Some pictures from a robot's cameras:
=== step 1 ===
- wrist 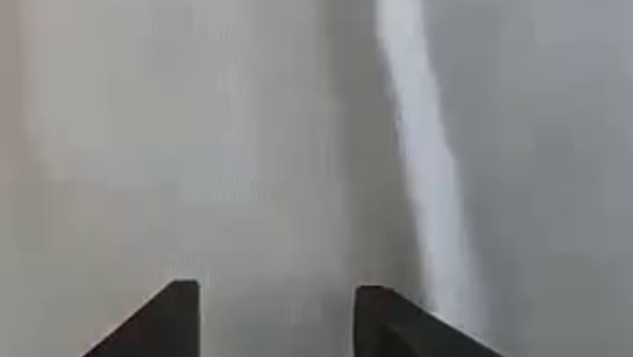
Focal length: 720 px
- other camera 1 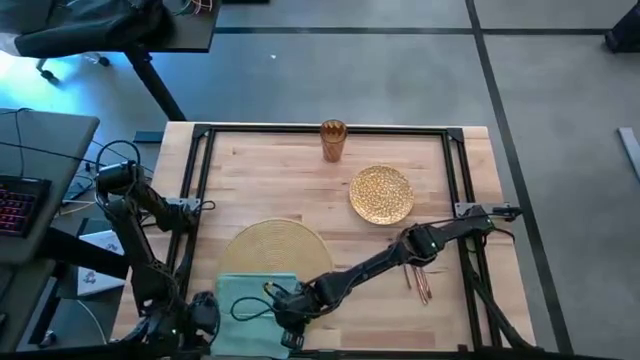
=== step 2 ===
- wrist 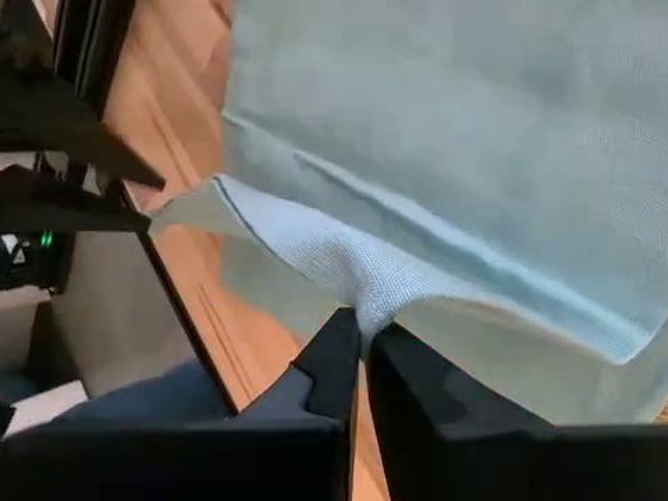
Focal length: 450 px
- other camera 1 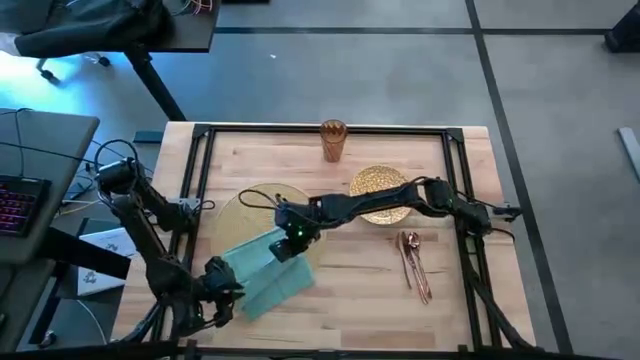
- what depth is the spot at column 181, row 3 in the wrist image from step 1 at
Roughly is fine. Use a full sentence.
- The spot at column 181, row 3 in the wrist image from step 1 is at a depth of 5 inches.
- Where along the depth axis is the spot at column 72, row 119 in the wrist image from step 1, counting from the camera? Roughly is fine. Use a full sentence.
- Looking through the camera, the spot at column 72, row 119 in the wrist image from step 1 is about 5 inches away.
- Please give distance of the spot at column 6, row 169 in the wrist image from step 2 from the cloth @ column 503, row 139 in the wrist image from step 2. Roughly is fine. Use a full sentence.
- The distance from the spot at column 6, row 169 in the wrist image from step 2 to the cloth @ column 503, row 139 in the wrist image from step 2 is 9 inches.
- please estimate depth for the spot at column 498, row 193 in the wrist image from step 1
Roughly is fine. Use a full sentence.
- Relative to the camera, the spot at column 498, row 193 in the wrist image from step 1 sits at a depth of 5 inches.
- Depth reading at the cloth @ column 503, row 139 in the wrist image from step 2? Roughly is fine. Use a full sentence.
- Along the camera's viewing axis, the cloth @ column 503, row 139 in the wrist image from step 2 is 7 inches out.
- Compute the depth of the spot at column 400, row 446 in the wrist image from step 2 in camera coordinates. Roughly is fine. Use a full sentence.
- The distance from the camera to the spot at column 400, row 446 in the wrist image from step 2 is 3 inches.
